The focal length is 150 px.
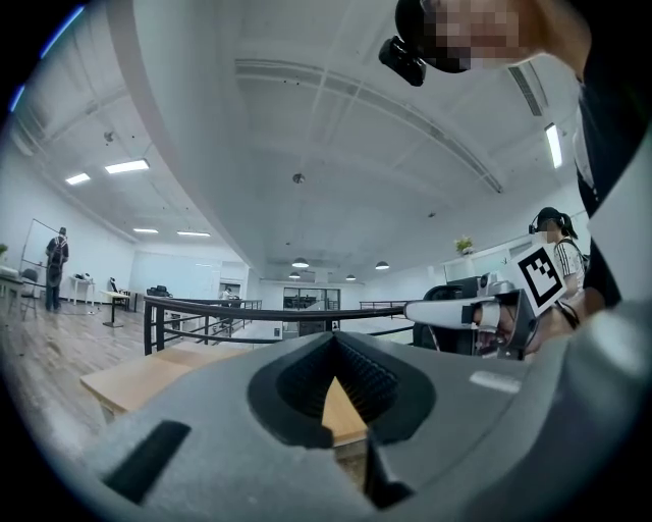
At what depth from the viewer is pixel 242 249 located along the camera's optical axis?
335.4 cm

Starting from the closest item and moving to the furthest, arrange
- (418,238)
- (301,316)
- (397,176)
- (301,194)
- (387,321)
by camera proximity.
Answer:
(301,316), (397,176), (301,194), (418,238), (387,321)

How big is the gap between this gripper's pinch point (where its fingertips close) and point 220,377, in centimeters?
8.3

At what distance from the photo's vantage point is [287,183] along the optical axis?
9.837ft

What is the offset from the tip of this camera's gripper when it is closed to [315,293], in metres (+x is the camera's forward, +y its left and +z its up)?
(6.827, 0.722, -1.560)

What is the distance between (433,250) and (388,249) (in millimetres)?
1715

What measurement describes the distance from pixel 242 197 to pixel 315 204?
1665 mm

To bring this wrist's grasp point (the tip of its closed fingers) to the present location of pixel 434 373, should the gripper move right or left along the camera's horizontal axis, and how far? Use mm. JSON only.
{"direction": "right", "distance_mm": 35}

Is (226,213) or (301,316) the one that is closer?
(301,316)

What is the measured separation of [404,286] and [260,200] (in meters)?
5.82

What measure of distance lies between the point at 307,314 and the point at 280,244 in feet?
15.09

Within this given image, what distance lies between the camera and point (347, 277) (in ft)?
23.37

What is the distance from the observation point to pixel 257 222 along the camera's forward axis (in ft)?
12.88

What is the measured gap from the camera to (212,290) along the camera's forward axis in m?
4.20

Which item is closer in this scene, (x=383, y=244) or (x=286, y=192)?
(x=286, y=192)

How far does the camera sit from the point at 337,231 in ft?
15.68

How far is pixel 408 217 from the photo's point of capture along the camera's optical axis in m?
4.01

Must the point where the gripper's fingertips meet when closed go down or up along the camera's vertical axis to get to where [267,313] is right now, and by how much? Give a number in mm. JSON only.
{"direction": "down", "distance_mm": 371}

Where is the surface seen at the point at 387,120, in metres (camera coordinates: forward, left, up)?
(1.823, -0.875, 2.122)

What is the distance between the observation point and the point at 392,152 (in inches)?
92.31

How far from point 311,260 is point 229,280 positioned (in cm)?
335.0

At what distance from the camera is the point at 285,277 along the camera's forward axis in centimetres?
696.6

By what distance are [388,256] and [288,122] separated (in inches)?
213.78

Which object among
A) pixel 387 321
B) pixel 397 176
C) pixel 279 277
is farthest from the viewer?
pixel 279 277

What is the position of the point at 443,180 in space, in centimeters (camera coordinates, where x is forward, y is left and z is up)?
(275.6, -250.3, 171.6)

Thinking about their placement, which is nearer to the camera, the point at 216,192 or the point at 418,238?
the point at 216,192

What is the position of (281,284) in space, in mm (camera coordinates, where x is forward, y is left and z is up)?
(6816, 2257, -1236)
